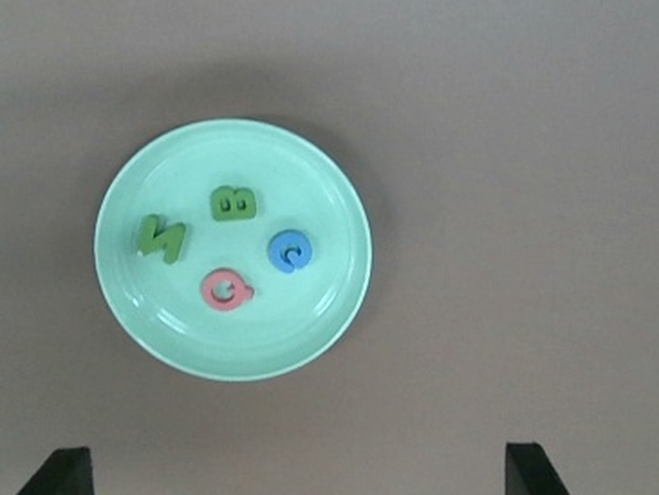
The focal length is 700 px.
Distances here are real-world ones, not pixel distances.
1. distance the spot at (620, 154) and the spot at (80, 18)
Around 39.9 cm, point to point.
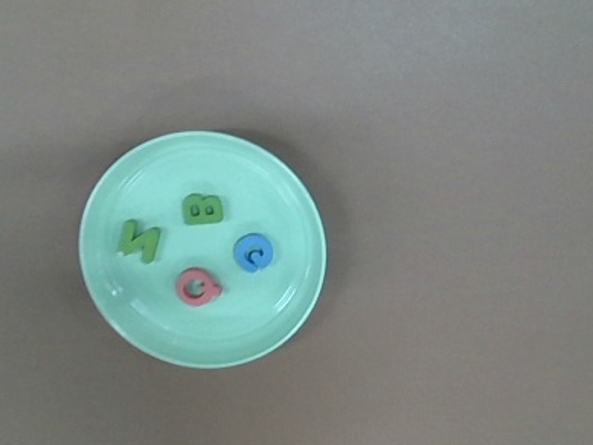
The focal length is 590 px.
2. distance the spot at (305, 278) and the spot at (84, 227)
Around 18.2 cm, point to point.
